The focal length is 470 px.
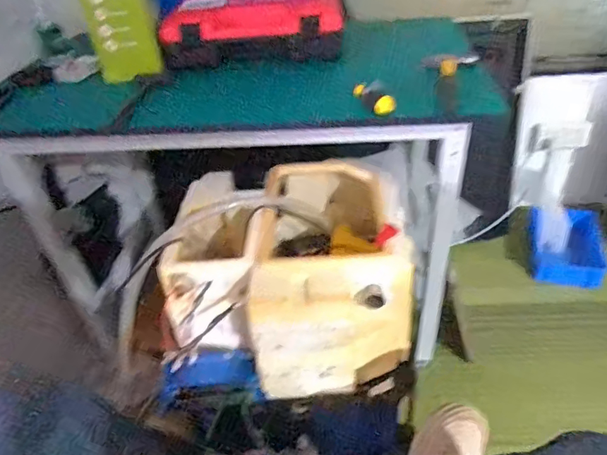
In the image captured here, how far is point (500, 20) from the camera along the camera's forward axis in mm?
1324

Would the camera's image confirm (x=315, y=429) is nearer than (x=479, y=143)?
Yes

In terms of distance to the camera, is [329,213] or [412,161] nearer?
[329,213]

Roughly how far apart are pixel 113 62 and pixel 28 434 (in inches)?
28.12

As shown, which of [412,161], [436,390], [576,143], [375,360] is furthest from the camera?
[576,143]

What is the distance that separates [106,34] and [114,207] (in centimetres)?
54.8

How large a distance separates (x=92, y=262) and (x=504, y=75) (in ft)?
4.180

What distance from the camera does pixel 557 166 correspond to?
1.559m

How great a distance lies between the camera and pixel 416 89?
109.9 cm

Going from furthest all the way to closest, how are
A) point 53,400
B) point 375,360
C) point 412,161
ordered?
1. point 412,161
2. point 53,400
3. point 375,360

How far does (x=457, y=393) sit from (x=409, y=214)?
1.652 feet

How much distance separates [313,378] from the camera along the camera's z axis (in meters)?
0.712

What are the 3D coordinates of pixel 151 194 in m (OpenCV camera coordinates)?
(-0.471, -0.103, 1.484)

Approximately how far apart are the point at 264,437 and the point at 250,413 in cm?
6.2

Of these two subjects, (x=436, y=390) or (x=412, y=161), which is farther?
(x=412, y=161)

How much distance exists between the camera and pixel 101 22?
918mm

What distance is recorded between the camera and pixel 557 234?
1.437m

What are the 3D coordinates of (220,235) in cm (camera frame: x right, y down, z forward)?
(-17.3, 1.6, 99.6)

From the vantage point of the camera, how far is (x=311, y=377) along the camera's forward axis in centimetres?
71.2

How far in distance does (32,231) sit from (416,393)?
981mm

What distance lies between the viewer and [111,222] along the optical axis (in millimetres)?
1349

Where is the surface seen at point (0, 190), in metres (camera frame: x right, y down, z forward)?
(-0.606, -0.074, 0.971)

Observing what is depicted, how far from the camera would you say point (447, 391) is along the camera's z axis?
116.3 cm
